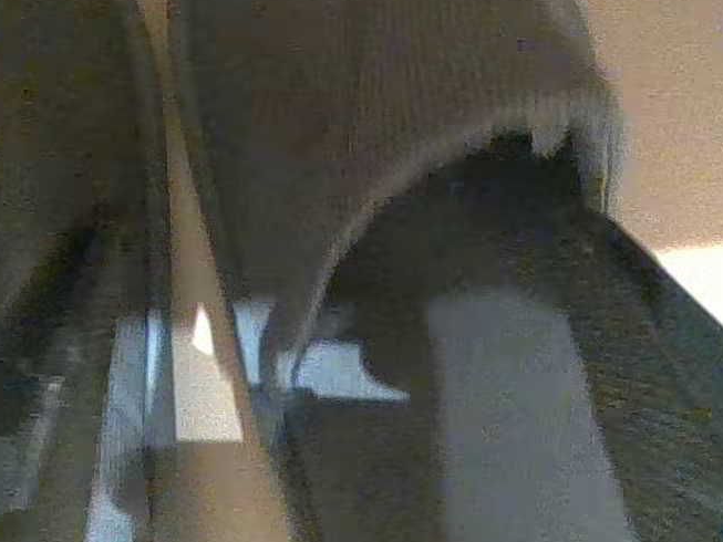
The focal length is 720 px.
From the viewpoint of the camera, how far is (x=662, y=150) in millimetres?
196

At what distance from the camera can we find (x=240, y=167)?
129 millimetres

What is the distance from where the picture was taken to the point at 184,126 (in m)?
0.139

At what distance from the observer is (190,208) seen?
146mm

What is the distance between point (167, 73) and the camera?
13.9cm

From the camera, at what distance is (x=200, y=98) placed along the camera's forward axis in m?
0.135

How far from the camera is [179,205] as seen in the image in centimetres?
14.5

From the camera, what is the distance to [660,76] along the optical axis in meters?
0.195

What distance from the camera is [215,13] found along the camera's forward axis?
0.131m
